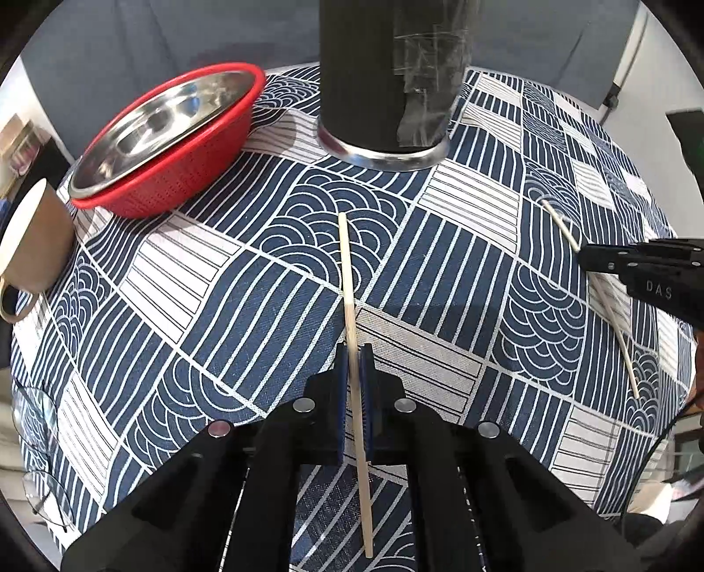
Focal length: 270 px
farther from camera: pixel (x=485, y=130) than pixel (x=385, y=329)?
Yes
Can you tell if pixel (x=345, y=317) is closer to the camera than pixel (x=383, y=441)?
No
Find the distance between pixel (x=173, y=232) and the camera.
6.2 inches or so.
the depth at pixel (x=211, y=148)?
I'd estimate 5.1 inches.
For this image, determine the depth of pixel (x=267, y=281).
About 5.7 inches from the camera.
